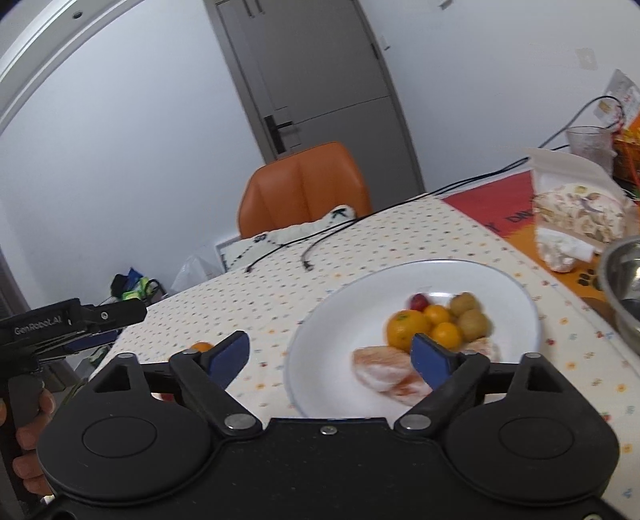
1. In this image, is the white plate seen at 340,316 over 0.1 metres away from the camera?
yes
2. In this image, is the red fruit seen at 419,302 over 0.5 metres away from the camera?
no
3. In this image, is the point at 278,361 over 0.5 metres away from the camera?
no
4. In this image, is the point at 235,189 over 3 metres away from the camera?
no
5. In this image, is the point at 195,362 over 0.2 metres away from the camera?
no
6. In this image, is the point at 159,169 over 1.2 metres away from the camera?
yes
